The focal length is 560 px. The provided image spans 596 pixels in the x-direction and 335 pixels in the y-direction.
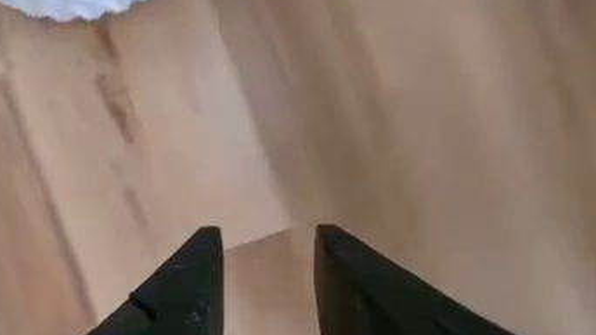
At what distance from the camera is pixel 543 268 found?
0.773ft

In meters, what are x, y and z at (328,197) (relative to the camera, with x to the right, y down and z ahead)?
(0.012, 0.012, 0.233)

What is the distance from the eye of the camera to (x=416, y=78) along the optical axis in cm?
23.5

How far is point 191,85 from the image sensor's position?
23.1 centimetres

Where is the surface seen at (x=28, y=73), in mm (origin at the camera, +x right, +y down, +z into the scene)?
(-115, -40, 227)

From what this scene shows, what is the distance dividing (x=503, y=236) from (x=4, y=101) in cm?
21.3

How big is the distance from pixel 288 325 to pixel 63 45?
150 millimetres

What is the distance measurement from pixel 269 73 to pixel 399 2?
60mm

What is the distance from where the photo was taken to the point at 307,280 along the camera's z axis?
23.1 centimetres

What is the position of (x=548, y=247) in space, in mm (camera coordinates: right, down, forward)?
(97, 31, 236)

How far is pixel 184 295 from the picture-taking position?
7.4cm

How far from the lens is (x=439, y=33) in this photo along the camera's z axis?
0.236 meters

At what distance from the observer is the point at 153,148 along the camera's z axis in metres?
0.229

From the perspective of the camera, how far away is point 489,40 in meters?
0.237

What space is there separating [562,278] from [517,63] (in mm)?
86

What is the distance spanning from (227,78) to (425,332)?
0.582 ft

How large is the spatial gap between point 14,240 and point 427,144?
0.576ft

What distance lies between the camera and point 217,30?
9.13 inches
